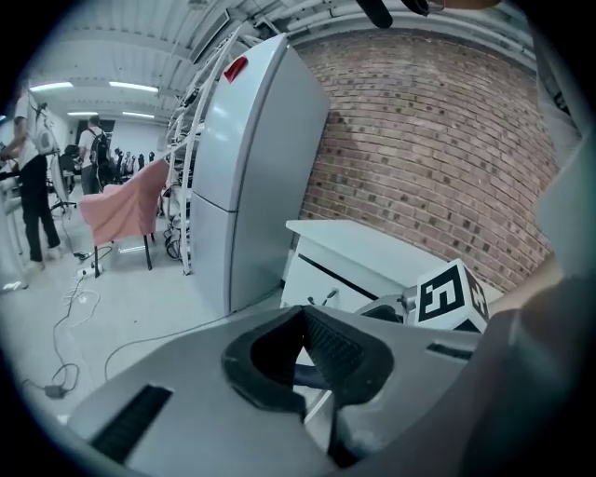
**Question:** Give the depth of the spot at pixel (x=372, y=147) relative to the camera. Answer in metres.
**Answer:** 0.706

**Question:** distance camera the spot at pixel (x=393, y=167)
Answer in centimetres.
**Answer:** 66.3

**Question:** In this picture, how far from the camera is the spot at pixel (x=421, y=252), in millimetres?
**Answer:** 578

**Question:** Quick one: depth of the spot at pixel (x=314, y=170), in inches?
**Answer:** 37.1

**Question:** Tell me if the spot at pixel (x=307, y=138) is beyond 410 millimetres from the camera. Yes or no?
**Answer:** yes

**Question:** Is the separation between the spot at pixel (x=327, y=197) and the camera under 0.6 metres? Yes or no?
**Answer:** no

